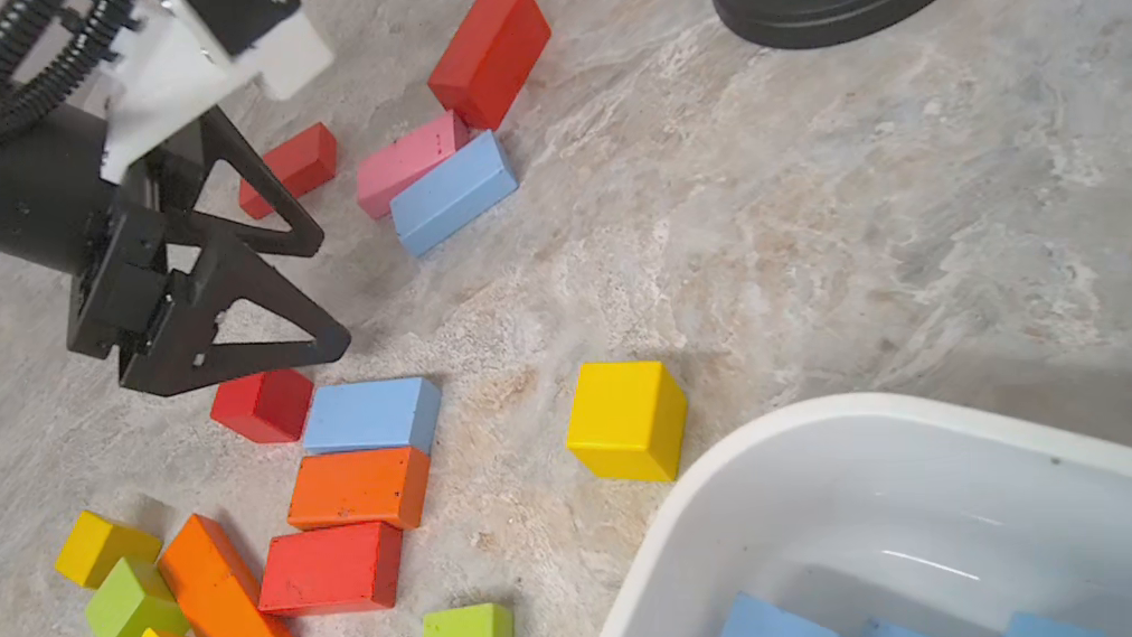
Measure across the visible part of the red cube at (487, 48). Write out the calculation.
Physical size ≈ 4.1 cm
Endpoints: (457, 31), (529, 73)
Size in the image = √((529 - 457)² + (73 - 31)²) = 83 px
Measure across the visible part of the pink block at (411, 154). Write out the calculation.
Physical size ≈ 6.6 cm
Endpoints: (359, 202), (456, 114)
Size in the image = √((456 - 359)² + (202 - 114)²) = 131 px
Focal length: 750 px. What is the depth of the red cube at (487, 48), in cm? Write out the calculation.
Depth = focal length × physical size / size in the image = 750 × 4.1 / 83 = 37.0 cm
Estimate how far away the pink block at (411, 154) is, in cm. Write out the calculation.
Depth = focal length × physical size / size in the image = 750 × 6.6 / 131 = 37.8 cm
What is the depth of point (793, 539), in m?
0.226
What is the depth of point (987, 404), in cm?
22.6
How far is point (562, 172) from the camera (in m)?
0.353
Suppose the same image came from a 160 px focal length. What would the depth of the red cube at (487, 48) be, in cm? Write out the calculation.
Depth = focal length × physical size / size in the image = 160 × 4.1 / 83 = 7.9 cm
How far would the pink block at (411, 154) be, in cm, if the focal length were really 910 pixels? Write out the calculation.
Depth = focal length × physical size / size in the image = 910 × 6.6 / 131 = 45.8 cm
